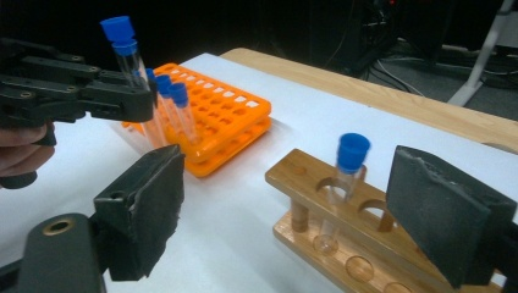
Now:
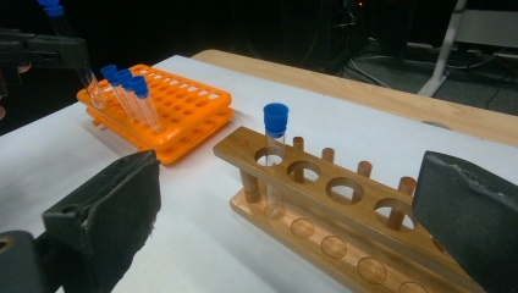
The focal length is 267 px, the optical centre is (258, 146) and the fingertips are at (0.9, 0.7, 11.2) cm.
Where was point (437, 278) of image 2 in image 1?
out of view
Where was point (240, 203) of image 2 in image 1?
[285, 231]
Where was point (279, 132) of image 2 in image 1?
[354, 169]
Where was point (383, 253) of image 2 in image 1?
out of view
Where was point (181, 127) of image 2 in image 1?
[219, 138]
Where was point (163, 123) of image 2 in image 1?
[199, 133]
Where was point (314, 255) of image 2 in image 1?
out of view
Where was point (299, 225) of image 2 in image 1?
[356, 264]
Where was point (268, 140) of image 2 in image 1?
[338, 175]
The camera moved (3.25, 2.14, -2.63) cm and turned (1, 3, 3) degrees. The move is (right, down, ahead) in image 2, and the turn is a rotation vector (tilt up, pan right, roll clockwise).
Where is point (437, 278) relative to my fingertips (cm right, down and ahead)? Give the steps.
Match in image 1: out of view, so can't triangulate
Estimated depth ~ 18.3 cm
Right of the camera ~ 12.5 cm
Down from the camera ~ 9.2 cm
From the fingertips = (right, down, depth) - fingertips = (12.5, 9.2, 18.3) - (0.9, 0.7, 11.2) = (11.6, 8.5, 7.1) cm
Is that point where the fingertips would close? no
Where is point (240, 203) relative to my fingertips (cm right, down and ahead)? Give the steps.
Match in image 1: (285, 231)
Lens distortion: small
Without the rotation = (285, 231) rotated by (-1, -3, -3) degrees = (276, 235)
Disparity in x = 276 - 240 = 36 px
Pixels from centre = 276 - 258 = 18 px
Depth = (focal length * move right - pixels from centre * move ahead) / disparity = (267 * 3.25 - 18 * (-2.63)) / 36 = (867.75 - (-47.34)) / 36 = 915.09 / 36 = 25.4 cm
Right of the camera = (x - centre x) * depth / focal length = (240 - 258) * 25.4 / 267 = -1.7 cm
Down from the camera = (y - centre y) * depth / focal length = (203 - 146) * 25.4 / 267 = 5.4 cm
From the fingertips = (right, down, depth) - fingertips = (-1.7, 5.4, 25.4) - (0.9, 0.7, 11.2) = (-2.6, 4.7, 14.2) cm
Is that point where the fingertips would close? no
